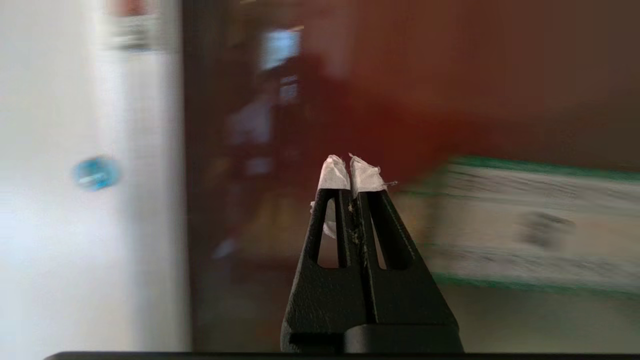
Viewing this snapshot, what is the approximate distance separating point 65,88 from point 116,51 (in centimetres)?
9.9

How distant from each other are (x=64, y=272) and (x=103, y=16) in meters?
0.43

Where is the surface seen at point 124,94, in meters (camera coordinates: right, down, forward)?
(-0.278, -0.124, 0.461)

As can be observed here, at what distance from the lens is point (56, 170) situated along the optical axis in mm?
500

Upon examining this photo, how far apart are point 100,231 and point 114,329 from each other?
19.9cm

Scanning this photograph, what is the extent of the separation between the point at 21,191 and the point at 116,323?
274 mm

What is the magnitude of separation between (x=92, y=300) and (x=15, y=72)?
15.18 inches

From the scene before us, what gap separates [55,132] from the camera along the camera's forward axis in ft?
1.58

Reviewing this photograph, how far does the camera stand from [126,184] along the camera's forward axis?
1.658 ft

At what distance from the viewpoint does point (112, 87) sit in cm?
46.0

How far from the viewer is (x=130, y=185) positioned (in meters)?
0.51

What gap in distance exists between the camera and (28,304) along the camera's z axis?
57.2cm

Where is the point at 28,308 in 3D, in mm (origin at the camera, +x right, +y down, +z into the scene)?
(-517, 230, 575)

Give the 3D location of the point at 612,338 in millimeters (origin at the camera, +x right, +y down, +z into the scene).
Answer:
(342, 182, 365)

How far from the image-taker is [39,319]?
58.2 centimetres

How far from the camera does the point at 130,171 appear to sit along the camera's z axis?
1.634ft

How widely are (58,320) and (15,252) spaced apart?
0.473ft

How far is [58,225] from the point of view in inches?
20.78
